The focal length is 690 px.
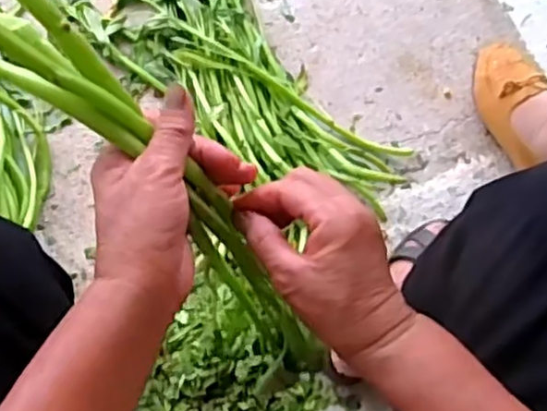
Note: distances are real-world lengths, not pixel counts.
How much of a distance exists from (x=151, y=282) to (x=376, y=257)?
0.132m

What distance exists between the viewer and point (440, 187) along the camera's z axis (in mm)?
880

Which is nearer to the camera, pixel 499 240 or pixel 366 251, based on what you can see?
pixel 366 251

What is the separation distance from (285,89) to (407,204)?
0.691 ft

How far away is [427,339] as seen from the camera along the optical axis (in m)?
0.393

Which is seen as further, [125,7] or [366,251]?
[125,7]

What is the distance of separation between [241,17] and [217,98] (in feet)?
0.386

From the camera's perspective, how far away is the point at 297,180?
407mm

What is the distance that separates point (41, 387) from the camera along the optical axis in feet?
1.041

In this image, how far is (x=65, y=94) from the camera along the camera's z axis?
0.343 meters

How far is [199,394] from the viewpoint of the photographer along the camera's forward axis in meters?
0.763

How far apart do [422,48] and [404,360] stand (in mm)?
638

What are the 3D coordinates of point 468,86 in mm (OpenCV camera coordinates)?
(256, -157, 909)

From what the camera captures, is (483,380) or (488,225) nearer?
(483,380)

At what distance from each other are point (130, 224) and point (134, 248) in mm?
12

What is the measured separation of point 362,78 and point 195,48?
22.6 cm

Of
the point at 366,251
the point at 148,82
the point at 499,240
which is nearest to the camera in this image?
the point at 366,251

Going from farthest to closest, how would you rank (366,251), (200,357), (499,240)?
(200,357)
(499,240)
(366,251)

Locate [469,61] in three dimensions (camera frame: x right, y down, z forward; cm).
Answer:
(26.2, -19.3, 92.1)

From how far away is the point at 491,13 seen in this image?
3.089 ft

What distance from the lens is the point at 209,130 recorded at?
2.777ft

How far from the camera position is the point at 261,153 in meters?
0.841

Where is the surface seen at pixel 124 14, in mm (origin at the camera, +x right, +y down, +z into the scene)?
(-199, -255, 892)
